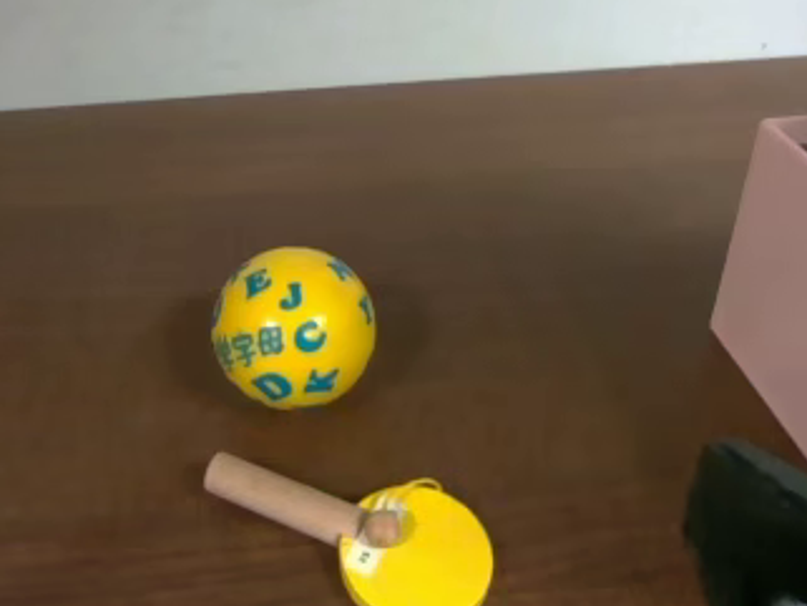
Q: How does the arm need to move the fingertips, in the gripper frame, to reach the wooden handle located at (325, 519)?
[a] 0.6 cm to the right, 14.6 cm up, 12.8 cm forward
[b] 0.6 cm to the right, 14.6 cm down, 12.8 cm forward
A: b
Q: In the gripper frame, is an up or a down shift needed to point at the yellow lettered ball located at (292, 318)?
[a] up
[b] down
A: b
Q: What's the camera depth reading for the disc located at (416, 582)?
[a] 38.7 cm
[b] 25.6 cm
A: b
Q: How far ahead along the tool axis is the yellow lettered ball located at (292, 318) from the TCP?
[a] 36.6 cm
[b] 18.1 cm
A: b
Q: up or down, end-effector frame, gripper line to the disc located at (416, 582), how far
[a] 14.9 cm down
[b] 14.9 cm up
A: a
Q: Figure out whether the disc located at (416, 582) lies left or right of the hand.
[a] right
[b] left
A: a
